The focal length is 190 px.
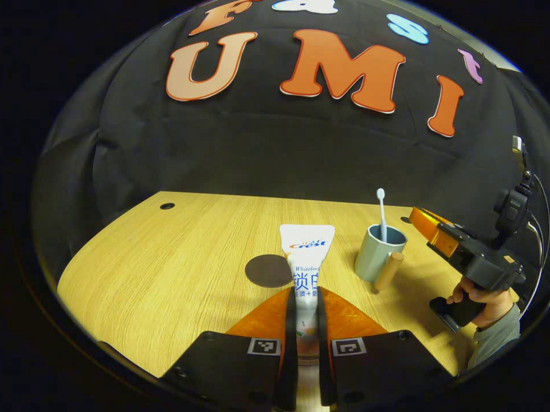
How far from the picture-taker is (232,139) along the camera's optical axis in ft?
1.925

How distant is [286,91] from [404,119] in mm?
434

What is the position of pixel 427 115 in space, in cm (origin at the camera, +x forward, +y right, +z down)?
(44.2, 56.3, -42.0)

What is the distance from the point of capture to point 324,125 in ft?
1.794

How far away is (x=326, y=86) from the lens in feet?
1.487

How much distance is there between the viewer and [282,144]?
1.960ft

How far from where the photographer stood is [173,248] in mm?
406

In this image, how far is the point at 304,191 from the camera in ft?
2.322

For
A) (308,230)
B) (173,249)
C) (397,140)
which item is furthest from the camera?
(397,140)

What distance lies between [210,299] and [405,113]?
84.0 cm

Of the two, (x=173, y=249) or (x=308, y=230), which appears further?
(x=173, y=249)

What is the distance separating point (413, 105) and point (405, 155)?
24.0cm

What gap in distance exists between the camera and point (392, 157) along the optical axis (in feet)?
1.894

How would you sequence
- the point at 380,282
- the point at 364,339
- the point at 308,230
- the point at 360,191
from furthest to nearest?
the point at 360,191, the point at 380,282, the point at 308,230, the point at 364,339

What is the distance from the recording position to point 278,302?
118mm

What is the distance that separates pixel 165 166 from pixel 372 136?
2.634ft

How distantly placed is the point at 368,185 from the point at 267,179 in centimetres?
40.5

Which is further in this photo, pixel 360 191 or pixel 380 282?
pixel 360 191

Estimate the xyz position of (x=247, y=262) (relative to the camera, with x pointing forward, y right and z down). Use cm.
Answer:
(38.3, -6.3, 14.0)

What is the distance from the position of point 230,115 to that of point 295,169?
1.062 feet

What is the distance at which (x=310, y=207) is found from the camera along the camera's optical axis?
67.7cm

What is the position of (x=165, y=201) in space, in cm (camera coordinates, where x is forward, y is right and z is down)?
(65.4, -44.8, -2.6)
